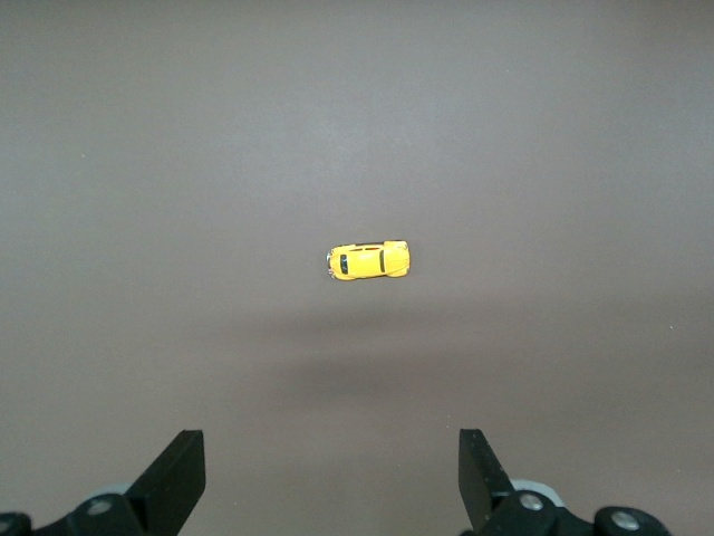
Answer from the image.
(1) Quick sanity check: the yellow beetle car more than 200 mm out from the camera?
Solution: yes
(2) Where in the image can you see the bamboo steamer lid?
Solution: I'd need a view that shows the bamboo steamer lid, and this one doesn't.
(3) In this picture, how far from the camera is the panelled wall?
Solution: I don't see any panelled wall in this image.
